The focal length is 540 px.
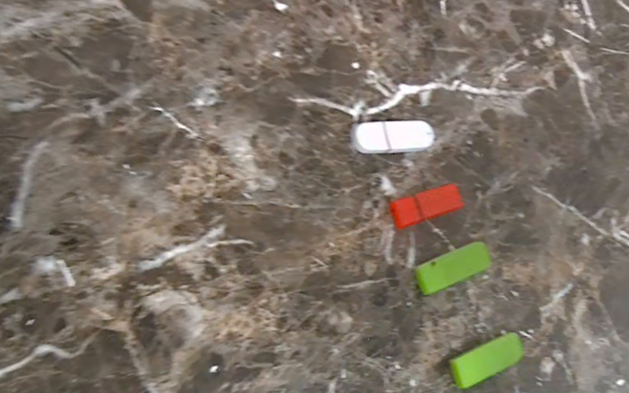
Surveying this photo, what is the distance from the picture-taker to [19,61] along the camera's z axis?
0.898ft

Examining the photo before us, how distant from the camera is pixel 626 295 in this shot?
423mm

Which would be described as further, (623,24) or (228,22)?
(623,24)

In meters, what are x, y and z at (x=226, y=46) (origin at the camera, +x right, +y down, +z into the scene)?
(-0.049, -0.077, 0.328)

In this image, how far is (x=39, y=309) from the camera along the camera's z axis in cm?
24.0

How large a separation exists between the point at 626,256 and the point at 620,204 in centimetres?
4.2

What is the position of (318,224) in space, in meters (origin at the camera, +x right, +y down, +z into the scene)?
(0.002, 0.017, 0.318)

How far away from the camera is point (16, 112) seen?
0.265 m

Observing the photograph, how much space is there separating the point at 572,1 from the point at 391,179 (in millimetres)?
278

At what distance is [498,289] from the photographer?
364 millimetres

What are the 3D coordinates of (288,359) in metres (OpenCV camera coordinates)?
(-0.014, 0.083, 0.283)

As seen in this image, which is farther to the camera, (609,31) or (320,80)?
(609,31)

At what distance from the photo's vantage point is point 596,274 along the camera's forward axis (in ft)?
1.359

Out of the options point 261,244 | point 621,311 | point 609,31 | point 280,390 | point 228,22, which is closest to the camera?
point 280,390

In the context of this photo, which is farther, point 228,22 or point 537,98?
point 537,98

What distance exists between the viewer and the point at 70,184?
265 millimetres

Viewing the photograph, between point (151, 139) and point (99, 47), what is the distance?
0.050 metres

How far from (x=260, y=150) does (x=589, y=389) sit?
0.283 meters

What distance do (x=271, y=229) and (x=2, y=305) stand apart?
13.3cm

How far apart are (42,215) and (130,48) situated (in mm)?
97

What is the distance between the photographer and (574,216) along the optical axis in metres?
0.421

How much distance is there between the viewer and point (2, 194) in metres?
0.250

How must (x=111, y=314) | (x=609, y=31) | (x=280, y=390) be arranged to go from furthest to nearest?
(x=609, y=31), (x=280, y=390), (x=111, y=314)
